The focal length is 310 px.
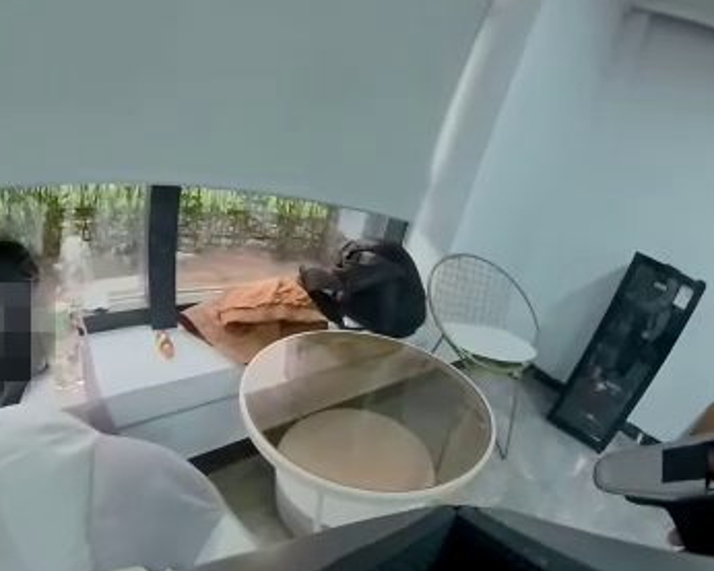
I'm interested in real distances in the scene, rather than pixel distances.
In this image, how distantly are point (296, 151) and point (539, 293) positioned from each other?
167.5 cm

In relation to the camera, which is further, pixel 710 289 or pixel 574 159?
pixel 574 159

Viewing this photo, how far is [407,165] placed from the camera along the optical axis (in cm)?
117.6

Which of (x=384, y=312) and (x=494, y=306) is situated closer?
(x=384, y=312)

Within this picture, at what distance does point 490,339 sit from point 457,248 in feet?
1.303

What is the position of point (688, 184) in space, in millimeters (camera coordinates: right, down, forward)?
(1741, -709, 1135)

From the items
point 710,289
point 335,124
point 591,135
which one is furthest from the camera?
point 591,135

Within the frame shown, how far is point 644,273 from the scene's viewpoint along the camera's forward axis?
1.084 m

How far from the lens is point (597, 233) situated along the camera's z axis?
5.051ft

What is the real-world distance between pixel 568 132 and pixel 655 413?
5.831 ft

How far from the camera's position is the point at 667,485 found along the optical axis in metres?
0.088

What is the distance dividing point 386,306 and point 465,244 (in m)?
0.474

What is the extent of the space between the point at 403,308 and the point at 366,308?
13.2 centimetres

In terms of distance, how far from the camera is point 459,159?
1.177 metres

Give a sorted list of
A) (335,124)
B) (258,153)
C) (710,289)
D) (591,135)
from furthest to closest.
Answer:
(591,135)
(710,289)
(335,124)
(258,153)

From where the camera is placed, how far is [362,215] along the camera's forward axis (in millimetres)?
1516

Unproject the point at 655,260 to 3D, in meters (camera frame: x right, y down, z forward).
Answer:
(1.345, -0.200, 1.049)

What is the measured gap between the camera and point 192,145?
2.433 feet

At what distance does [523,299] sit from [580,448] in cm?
87.7

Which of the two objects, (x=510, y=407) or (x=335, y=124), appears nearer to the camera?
(x=335, y=124)

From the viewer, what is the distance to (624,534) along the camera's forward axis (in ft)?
2.172

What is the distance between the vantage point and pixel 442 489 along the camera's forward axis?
446mm

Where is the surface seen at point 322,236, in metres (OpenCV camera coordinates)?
(-0.149, -0.216, 1.424)
